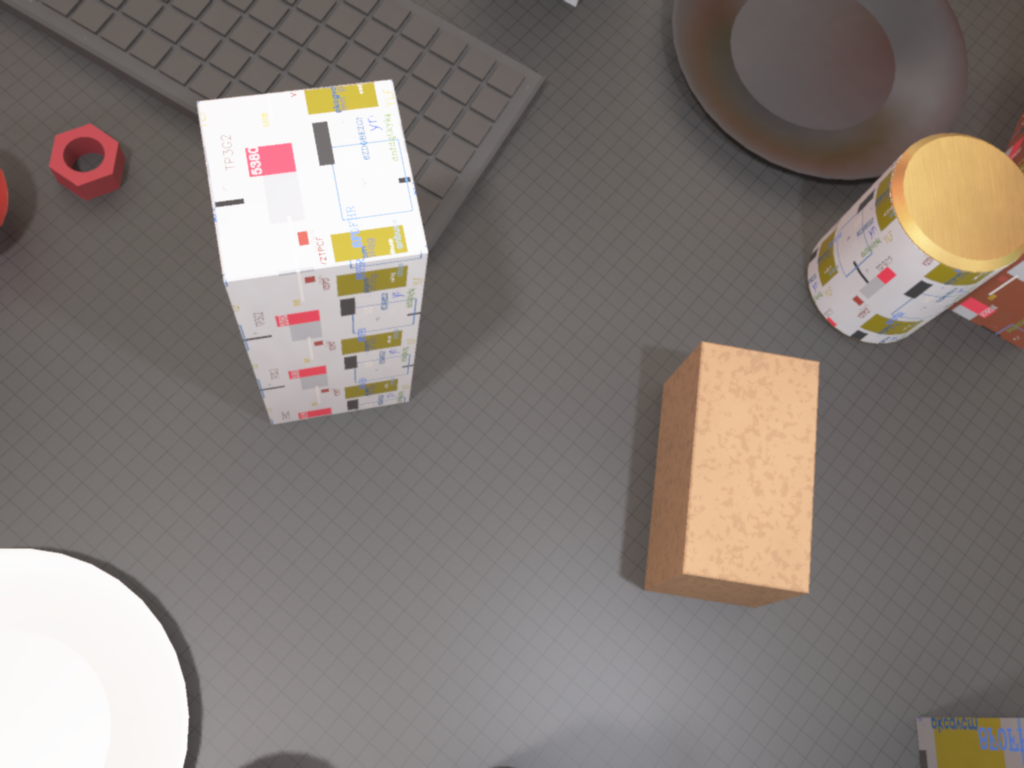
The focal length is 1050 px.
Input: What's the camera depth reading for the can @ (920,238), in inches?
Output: 19.5
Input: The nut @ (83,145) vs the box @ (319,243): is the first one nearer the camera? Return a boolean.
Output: False
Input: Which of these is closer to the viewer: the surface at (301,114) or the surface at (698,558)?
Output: surface at (301,114)
